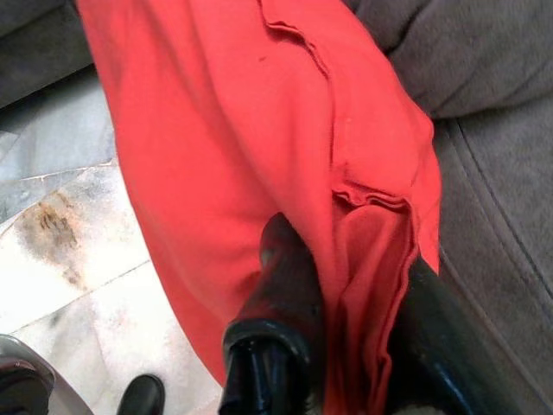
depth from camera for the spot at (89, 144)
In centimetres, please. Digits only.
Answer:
79.4
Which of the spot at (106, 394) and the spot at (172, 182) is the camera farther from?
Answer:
spot at (106, 394)
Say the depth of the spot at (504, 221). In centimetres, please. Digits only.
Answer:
17.9
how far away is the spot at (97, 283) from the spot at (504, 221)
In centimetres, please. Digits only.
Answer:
67.1
